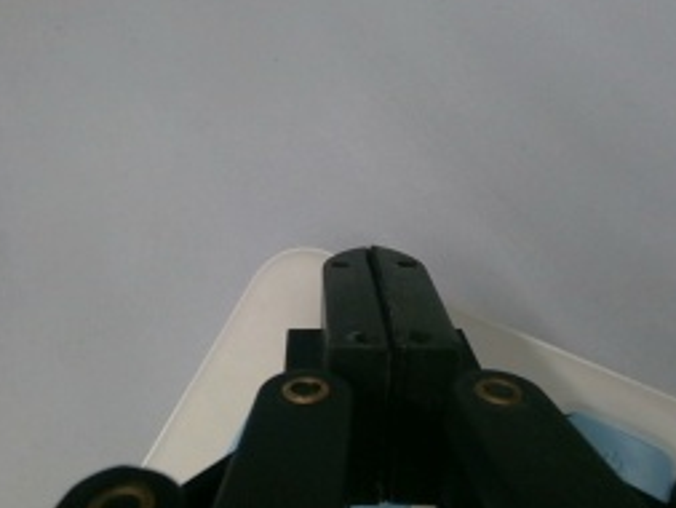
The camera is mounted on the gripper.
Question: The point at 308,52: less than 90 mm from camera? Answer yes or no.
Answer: no

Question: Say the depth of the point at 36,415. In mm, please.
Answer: 152 mm

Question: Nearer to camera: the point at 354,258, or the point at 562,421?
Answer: the point at 562,421

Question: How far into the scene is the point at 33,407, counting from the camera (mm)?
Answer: 153 mm

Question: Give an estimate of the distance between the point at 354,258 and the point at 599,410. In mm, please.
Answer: 49 mm

